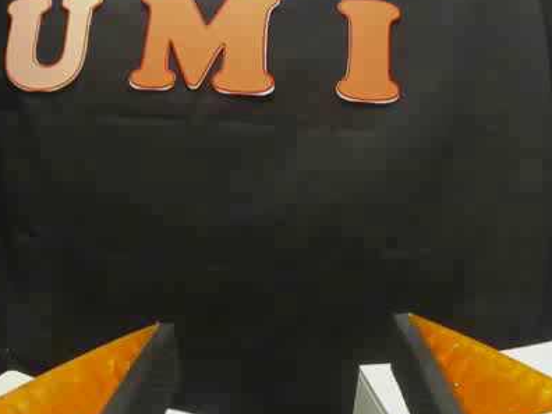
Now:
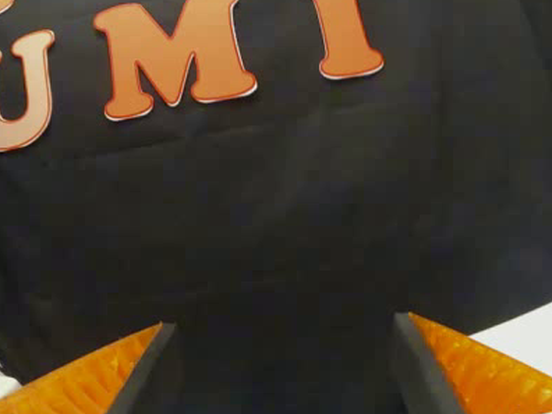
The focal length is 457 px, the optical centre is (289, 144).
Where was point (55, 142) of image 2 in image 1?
[76, 95]
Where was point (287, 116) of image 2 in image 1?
[294, 123]
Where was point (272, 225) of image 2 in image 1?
[249, 219]
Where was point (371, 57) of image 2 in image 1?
[388, 88]
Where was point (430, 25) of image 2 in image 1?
[454, 67]
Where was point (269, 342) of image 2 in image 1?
[213, 325]
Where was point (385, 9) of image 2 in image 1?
[415, 45]
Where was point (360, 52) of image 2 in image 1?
[379, 80]
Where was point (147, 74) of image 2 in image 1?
[176, 53]
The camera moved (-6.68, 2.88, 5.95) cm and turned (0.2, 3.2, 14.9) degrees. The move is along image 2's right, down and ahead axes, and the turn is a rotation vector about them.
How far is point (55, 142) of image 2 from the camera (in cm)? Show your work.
In image 1: (76, 95)
Lens distortion: too large to triangulate
Depth by eye ≈ 112.6 cm
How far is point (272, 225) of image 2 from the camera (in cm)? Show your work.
In image 1: (249, 219)
Lens distortion: too large to triangulate
Depth by eye ≈ 112.4 cm
